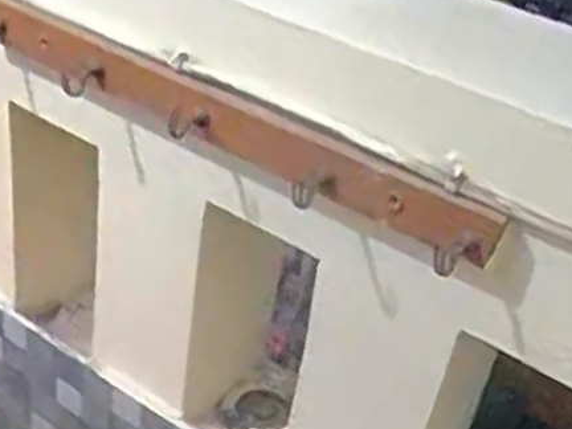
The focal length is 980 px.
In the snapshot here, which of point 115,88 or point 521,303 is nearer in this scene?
point 521,303

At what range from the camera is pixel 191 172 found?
82.8 cm

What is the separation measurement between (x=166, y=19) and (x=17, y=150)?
0.862 feet

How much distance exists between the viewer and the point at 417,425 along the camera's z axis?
0.81 metres

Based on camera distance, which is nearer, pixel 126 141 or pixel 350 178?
pixel 350 178

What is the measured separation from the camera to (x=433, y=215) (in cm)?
67.8

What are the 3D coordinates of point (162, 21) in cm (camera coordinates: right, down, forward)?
(-9.8, -15.3, 77.7)

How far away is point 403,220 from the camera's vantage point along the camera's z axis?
2.307 ft

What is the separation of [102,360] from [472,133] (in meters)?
0.52

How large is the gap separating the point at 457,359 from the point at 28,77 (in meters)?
0.46

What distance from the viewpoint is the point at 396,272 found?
2.431ft

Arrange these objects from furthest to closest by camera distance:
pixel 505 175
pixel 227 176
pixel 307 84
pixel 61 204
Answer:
pixel 61 204, pixel 227 176, pixel 307 84, pixel 505 175

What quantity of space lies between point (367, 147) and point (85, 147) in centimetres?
31.3

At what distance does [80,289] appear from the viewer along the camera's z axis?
101.0 centimetres

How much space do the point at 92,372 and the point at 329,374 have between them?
29.9cm

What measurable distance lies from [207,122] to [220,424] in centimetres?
38.8

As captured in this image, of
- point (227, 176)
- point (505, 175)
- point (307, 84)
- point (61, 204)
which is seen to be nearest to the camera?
point (505, 175)

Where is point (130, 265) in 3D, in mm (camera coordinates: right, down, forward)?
(-152, 50, 947)

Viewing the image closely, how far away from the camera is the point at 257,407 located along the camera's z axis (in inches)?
40.75

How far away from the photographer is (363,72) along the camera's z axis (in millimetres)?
695

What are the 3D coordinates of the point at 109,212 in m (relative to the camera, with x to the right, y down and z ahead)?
(-0.169, -0.002, 0.928)

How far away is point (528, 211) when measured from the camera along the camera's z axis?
0.66 m

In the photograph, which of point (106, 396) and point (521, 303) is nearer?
point (521, 303)
